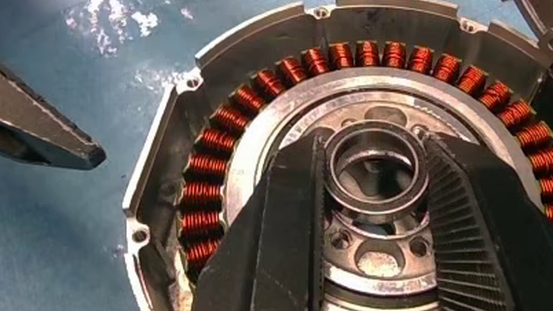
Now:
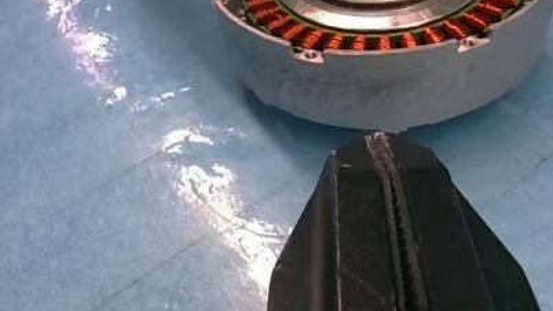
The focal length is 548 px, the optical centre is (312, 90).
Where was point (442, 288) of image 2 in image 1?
on the gripper
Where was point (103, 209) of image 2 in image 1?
out of view
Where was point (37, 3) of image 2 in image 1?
out of view
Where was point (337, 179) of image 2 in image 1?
on the gripper
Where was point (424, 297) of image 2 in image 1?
on the gripper
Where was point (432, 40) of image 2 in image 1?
out of view
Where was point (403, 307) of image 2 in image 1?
on the gripper
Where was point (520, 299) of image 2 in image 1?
on the gripper
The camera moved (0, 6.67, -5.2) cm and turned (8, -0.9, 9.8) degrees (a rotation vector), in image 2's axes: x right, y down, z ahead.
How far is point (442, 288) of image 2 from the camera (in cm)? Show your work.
In image 1: it moves with the camera, so can't triangulate
Depth: about 6.3 cm
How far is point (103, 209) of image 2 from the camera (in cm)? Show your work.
In image 1: out of view, so can't triangulate
Depth: about 14.6 cm
